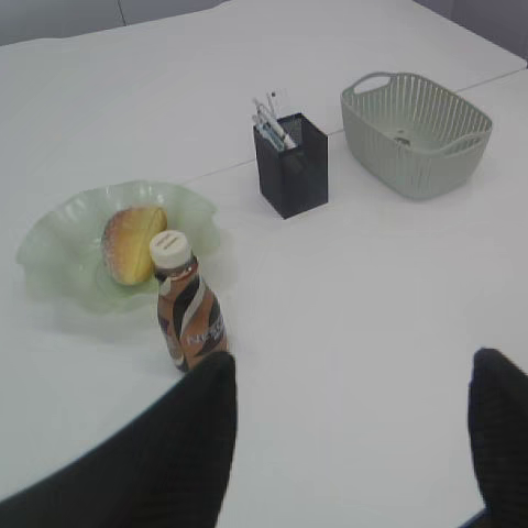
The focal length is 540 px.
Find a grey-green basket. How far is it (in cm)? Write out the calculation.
Position in the image: (415, 134)
Edge pixels: (346, 89), (471, 172)
Size in pixels = √((471 - 346)² + (172 - 89)²) = 150 px
Physical size ≈ 22.9 cm
Distance = focal length × physical size / size in pixels = 540 × 22.9 / 150 = 82.4 cm
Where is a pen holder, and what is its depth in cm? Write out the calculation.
Position in the image: (295, 173)
Edge pixels: (288, 117), (299, 213)
Size in pixels = √((299 - 288)² + (213 - 117)²) = 97 px
Physical size ≈ 12.9 cm
Distance = focal length × physical size / size in pixels = 540 × 12.9 / 97 = 71.8 cm
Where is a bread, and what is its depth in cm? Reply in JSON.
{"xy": [129, 231], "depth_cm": 61.8}
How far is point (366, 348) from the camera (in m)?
0.579
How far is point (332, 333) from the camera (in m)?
0.592
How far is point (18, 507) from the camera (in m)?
0.065
